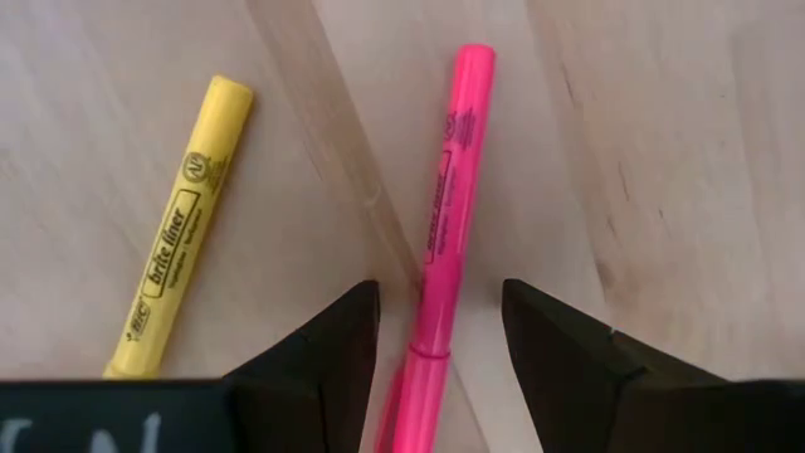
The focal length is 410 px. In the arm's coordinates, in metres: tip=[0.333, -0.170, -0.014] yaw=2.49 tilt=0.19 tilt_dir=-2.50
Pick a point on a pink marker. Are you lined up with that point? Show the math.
Pink marker: at (443, 239)
Spot straight below the gripper: (443, 301)
Offset right in the image ≈ -0.002 m
Offset up in the image ≈ 0.019 m
Image right, in the arm's axes = (cos(yaw), sin(yaw)) = (cos(2.49), sin(2.49)) = (-0.795, 0.606)
Image up, in the arm's axes = (-sin(yaw), cos(yaw)) = (-0.606, -0.795)
Move = offset right × image right + offset up × image up = -0.002 × (-0.795, 0.606) + 0.019 × (-0.606, -0.795) = (-0.010, -0.016) m
New position = tip + move = (0.333, -0.170) + (-0.010, -0.016) = (0.323, -0.186) m
Length of the move = √((-0.010)² + (-0.016)²) = 0.019 m
Lined up (within 0.02 m)? 0.019 < 0.02, so yes
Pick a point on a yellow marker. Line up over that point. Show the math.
Yellow marker: at (176, 239)
Spot straight below the gripper: (443, 301)
Offset right in the image ≈ -0.062 m
Offset up in the image ≈ 0.020 m
Image right, in the arm's axes = (cos(yaw), sin(yaw)) = (cos(2.49), sin(2.49)) = (-0.795, 0.606)
Image up, in the arm's axes = (-sin(yaw), cos(yaw)) = (-0.606, -0.795)
Move = offset right × image right + offset up × image up = -0.062 × (-0.795, 0.606) + 0.020 × (-0.606, -0.795) = (0.037, -0.053) m
New position = tip + move = (0.333, -0.170) + (0.037, -0.053) = (0.370, -0.223) m
Length of the move = √(0.037² + (-0.053)²) = 0.065 m
Lined up before the move (within 0.02 m)? 0.065 ≥ 0.02, so no
